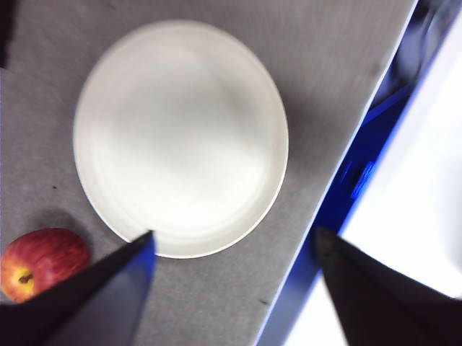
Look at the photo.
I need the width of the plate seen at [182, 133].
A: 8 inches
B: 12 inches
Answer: A
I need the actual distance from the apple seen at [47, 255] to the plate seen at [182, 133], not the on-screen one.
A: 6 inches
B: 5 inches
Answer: A
